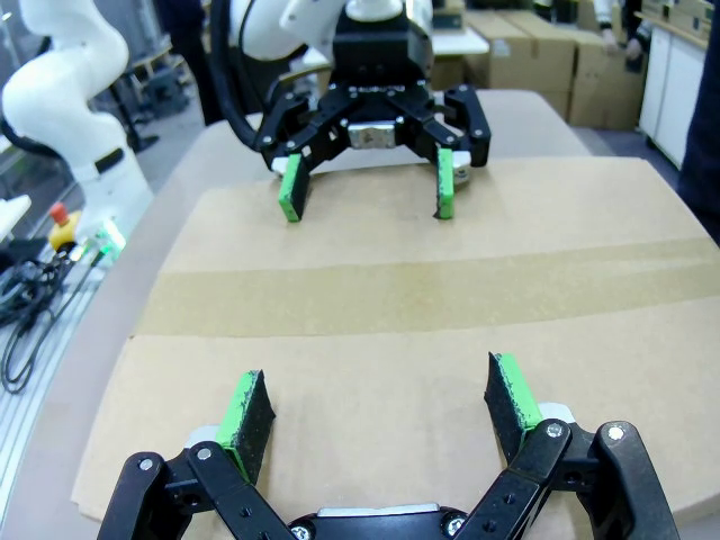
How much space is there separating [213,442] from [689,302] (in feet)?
0.668

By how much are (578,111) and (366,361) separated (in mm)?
2591

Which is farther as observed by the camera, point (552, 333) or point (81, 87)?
point (81, 87)

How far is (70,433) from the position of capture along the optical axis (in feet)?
0.861

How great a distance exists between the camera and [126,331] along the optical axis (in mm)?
339

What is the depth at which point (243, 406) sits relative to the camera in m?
0.115

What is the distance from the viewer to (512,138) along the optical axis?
509mm

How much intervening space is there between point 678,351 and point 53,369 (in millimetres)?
708

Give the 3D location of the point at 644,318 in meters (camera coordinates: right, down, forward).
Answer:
(0.124, 0.018, 0.148)

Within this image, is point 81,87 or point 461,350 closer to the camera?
point 461,350

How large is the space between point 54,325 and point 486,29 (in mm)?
2395

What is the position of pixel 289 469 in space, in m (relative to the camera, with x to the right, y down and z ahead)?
(-0.024, 0.065, 0.127)

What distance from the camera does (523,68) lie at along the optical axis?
195.8 cm

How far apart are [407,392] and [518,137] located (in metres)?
0.478

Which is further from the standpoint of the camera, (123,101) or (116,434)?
(123,101)

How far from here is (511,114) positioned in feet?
1.884

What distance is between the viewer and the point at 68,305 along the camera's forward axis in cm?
57.8

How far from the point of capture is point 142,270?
40.3cm

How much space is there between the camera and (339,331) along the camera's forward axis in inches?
6.61

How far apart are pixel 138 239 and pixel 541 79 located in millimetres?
2301

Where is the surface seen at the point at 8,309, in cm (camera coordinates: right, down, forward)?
(-67.4, 6.0, 56.9)

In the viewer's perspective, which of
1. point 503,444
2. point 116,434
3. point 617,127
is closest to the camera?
point 503,444

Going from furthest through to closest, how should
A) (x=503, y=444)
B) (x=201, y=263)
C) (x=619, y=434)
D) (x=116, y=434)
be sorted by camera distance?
(x=201, y=263) → (x=116, y=434) → (x=503, y=444) → (x=619, y=434)
